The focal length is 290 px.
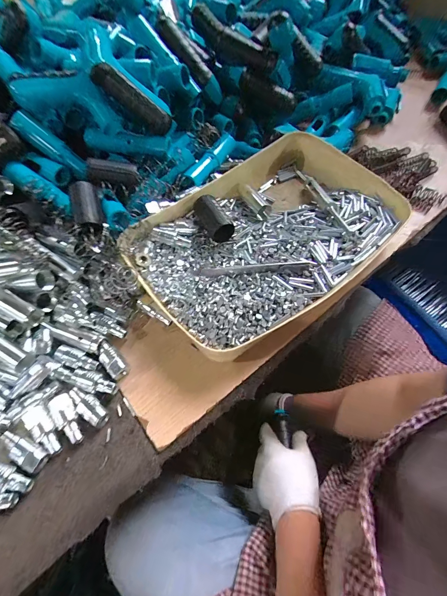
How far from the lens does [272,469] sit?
380 mm

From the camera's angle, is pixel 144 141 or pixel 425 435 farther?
pixel 144 141

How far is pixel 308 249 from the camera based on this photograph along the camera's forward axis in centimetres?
36.2

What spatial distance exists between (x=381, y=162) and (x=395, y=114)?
13.9cm

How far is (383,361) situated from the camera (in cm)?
45.8

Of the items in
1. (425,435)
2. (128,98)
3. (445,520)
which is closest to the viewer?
(445,520)

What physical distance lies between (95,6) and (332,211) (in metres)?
0.576

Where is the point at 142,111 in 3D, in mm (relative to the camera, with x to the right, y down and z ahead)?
(-106, -245, 385)

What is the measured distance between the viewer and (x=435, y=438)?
0.225m

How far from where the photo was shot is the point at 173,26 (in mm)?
427

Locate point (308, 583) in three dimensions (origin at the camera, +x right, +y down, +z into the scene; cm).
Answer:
(8.5, 28.6, 29.4)

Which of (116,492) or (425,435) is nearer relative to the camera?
(425,435)

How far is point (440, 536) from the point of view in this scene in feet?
0.603

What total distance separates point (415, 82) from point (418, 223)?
0.387m

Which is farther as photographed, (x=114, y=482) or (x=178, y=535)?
(x=178, y=535)

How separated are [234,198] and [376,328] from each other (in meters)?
0.314

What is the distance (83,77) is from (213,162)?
190 mm

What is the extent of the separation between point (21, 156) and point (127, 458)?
1.343 feet

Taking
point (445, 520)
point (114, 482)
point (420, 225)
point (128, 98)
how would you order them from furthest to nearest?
point (420, 225) > point (128, 98) > point (114, 482) > point (445, 520)

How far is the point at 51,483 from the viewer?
289mm

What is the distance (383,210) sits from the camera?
0.392 meters

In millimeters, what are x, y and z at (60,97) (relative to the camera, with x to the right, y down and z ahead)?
(-214, -264, 386)

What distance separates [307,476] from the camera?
378 millimetres
